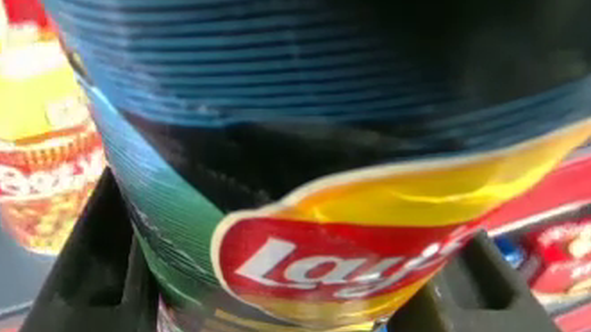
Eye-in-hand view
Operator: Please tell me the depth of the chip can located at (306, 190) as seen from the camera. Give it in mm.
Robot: 53 mm
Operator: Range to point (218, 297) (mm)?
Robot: 74 mm
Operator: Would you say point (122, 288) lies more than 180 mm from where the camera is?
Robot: no
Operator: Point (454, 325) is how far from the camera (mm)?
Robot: 80 mm
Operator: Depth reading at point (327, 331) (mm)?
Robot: 83 mm
